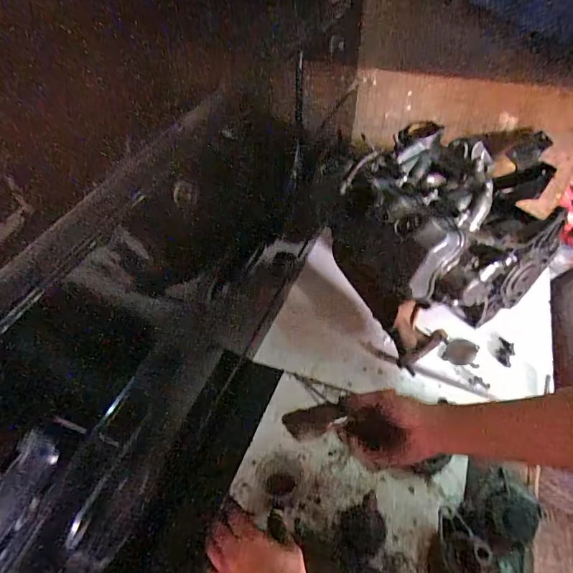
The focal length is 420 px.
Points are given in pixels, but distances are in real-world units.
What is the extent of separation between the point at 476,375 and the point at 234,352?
1.557 feet

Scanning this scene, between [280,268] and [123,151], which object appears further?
[280,268]

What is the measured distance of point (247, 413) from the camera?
797mm

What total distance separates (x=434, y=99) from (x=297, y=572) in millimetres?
965

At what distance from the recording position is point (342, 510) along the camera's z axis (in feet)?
2.19

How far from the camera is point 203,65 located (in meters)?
0.63

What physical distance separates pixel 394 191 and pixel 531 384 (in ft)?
1.55

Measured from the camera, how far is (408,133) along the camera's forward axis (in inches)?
30.79

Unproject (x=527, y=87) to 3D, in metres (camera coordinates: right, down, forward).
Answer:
(0.498, -0.411, 0.878)

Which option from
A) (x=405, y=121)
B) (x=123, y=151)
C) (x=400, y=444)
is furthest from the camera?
(x=405, y=121)

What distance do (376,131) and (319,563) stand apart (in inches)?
36.68

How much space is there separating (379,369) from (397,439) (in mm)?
310

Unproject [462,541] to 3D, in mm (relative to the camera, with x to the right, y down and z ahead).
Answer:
(249, 359, 600)

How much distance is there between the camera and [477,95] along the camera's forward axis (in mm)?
940

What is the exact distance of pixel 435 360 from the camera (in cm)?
83.2

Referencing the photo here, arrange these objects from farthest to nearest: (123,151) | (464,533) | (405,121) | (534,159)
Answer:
(405,121), (534,159), (123,151), (464,533)

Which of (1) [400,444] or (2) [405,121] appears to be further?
(2) [405,121]

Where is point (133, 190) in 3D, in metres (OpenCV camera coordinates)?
(-0.285, -0.178, 0.790)

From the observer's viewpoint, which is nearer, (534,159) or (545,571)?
(534,159)

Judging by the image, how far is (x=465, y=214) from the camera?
0.67 m

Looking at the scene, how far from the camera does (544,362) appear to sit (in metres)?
0.83

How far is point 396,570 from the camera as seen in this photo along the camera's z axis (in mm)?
610

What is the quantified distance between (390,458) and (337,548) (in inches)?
7.84
